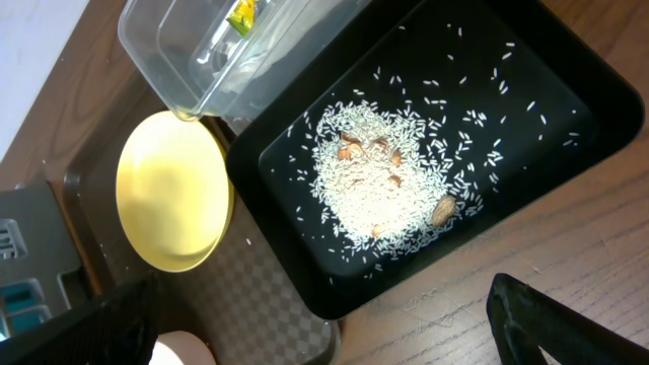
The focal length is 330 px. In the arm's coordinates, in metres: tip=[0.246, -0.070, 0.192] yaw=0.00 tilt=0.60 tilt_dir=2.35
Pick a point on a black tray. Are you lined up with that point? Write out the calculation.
Black tray: at (400, 39)
Where the gripper would land if lowered straight down: (425, 220)
Error right in the image ≈ -0.022 m
Error up in the image ≈ 0.155 m
Image right, in the arm's axes = (cos(yaw), sin(yaw)) = (cos(0.00), sin(0.00)) = (1.000, 0.000)
Image up, in the arm's axes = (-sin(yaw), cos(yaw)) = (0.000, 1.000)
Move = error right * image right + error up * image up = -0.022 * (1.000, 0.000) + 0.155 * (0.000, 1.000) = (-0.022, 0.155) m
Target = tip + move = (0.246, -0.070) + (-0.022, 0.155) = (0.224, 0.085) m
Distance to move = sqrt((-0.022)^2 + 0.155^2) = 0.157 m
Lined up (within 0.02 m)? 0.157 >= 0.02, so no
